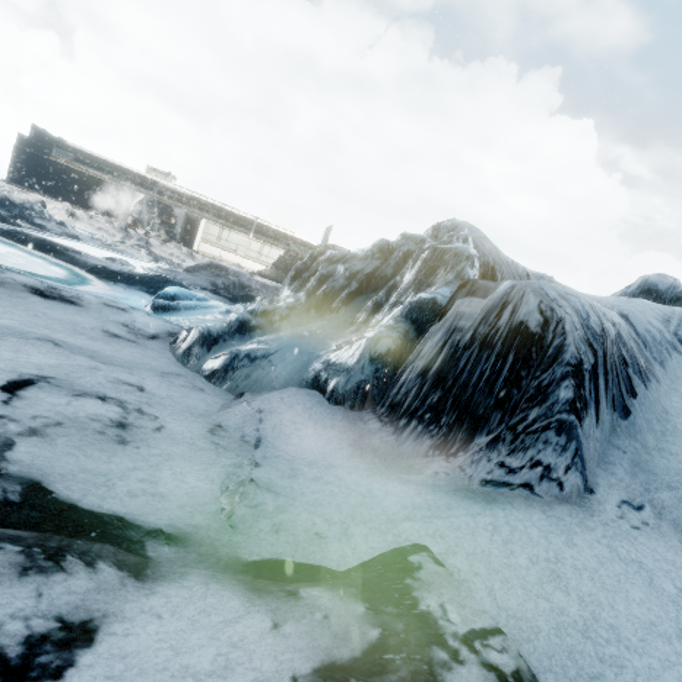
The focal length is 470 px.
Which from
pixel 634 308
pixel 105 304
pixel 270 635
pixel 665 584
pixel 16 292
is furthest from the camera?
pixel 105 304

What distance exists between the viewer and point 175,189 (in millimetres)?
41892

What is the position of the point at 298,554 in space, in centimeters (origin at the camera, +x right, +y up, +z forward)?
(-33, -170, 358)

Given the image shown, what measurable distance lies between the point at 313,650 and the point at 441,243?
794 cm

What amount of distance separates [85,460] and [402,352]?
4708mm

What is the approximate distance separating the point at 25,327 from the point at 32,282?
9.79 ft

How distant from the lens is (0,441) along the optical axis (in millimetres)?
3859

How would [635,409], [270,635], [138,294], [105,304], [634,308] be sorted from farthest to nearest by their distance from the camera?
1. [138,294]
2. [105,304]
3. [634,308]
4. [635,409]
5. [270,635]

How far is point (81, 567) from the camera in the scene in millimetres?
2544

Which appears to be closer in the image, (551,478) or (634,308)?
(551,478)

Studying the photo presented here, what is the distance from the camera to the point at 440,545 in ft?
12.3

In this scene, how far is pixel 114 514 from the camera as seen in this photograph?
3453 mm

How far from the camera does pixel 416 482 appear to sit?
5.05m

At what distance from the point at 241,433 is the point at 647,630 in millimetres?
4742

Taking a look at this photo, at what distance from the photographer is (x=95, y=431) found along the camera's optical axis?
4729mm

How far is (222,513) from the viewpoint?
4134 mm

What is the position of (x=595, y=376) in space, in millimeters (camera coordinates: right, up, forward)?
(2935, -421, 5313)

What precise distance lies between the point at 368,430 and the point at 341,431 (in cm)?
40

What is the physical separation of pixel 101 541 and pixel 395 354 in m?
5.10

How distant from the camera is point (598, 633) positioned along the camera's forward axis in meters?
2.99

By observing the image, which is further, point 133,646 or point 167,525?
point 167,525

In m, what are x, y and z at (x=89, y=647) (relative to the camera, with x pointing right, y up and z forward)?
(-1.19, -1.46, 2.13)
